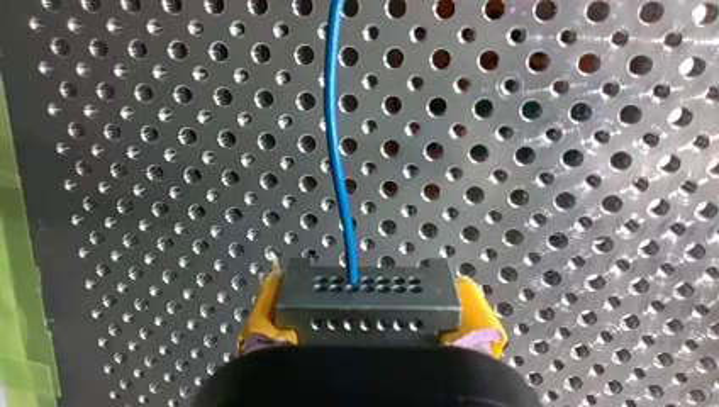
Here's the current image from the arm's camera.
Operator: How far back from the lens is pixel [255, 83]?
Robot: roughly 23.7 cm
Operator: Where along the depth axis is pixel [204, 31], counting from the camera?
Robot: roughly 23.1 cm
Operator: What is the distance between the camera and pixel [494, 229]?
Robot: roughly 24.5 cm
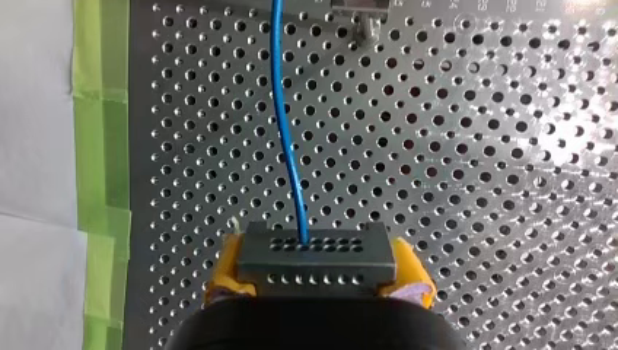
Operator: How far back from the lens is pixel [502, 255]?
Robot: roughly 35.2 cm
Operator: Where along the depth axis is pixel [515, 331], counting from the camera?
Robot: roughly 35.9 cm
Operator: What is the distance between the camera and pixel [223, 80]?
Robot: roughly 35.6 cm
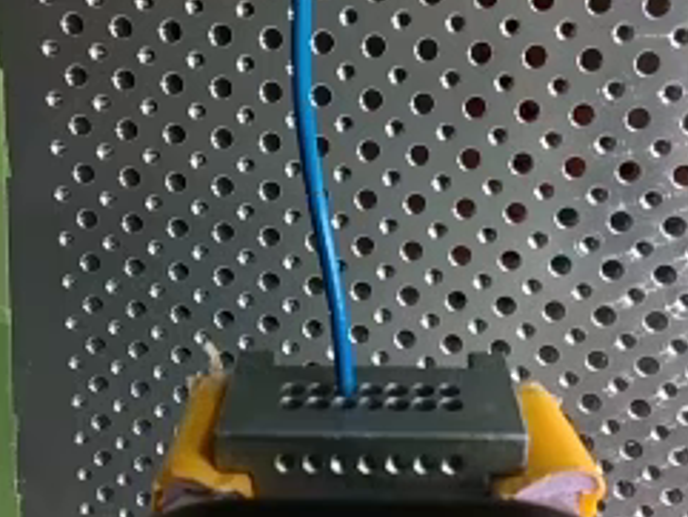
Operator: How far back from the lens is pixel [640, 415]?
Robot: roughly 36.2 cm
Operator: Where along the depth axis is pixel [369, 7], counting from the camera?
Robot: roughly 32.4 cm
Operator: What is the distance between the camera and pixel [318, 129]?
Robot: roughly 34.2 cm
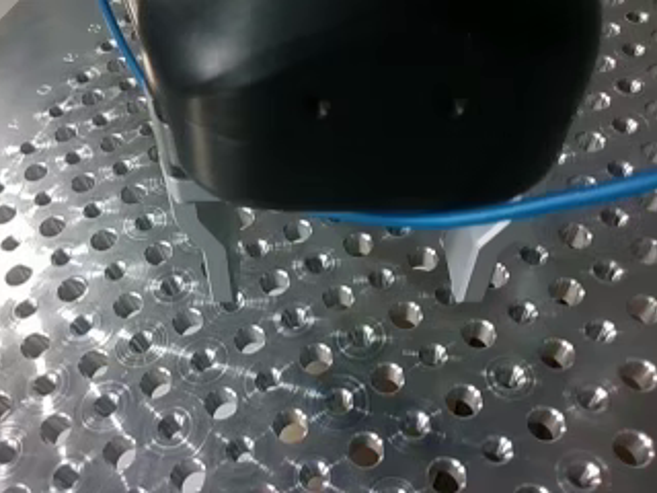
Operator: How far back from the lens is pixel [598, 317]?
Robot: roughly 17.3 cm
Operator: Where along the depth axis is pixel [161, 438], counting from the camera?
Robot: roughly 16.1 cm
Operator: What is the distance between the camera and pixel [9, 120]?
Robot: roughly 24.0 cm
